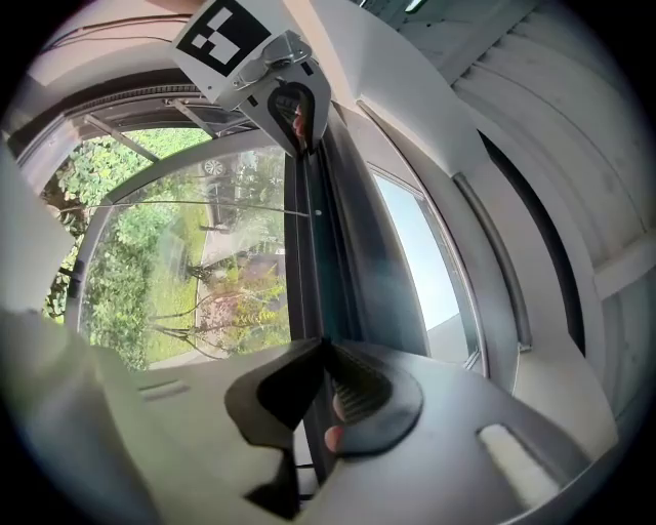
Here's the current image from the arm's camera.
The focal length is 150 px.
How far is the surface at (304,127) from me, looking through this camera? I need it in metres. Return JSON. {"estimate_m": 0.150}
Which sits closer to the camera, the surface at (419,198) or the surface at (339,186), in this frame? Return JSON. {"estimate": "surface at (339,186)"}
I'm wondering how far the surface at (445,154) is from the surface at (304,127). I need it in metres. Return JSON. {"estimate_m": 0.595}
